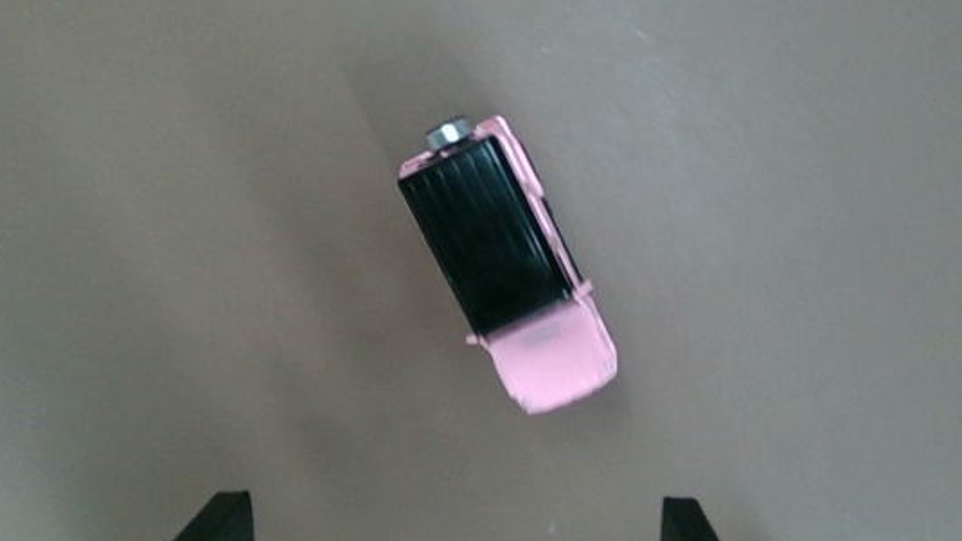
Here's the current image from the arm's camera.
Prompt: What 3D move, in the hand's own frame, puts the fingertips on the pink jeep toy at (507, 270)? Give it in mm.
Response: Right 11 mm / up 45 mm / forward 103 mm

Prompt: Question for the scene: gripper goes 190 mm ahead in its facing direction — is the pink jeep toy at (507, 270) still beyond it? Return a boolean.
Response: False

